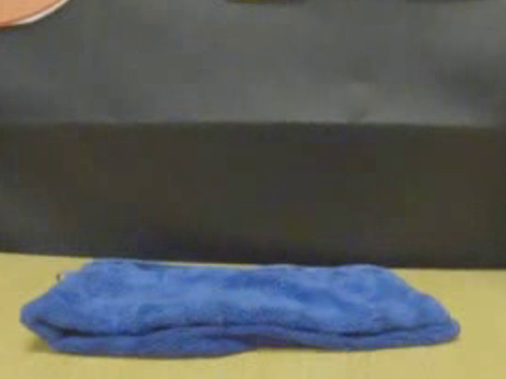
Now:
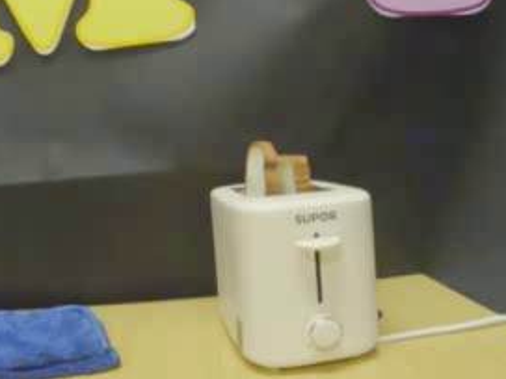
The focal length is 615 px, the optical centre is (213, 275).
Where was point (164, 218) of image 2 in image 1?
[466, 181]
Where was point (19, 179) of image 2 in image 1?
[316, 120]
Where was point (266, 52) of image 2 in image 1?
out of view
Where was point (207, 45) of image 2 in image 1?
out of view
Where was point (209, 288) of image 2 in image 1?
out of view
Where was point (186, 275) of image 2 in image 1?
[480, 245]
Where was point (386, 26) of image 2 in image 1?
out of view
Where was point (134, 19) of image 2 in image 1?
out of view
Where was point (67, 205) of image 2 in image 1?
[369, 155]
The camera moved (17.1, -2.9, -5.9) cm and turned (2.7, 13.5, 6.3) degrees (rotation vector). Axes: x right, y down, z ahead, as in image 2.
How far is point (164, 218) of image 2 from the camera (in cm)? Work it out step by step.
Match in image 1: (466, 181)
Lens distortion: too large to triangulate
Estimated depth ≈ 71.4 cm
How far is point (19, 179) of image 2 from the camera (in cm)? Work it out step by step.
Match in image 1: (316, 120)
Lens distortion: too large to triangulate
Estimated depth ≈ 70.3 cm
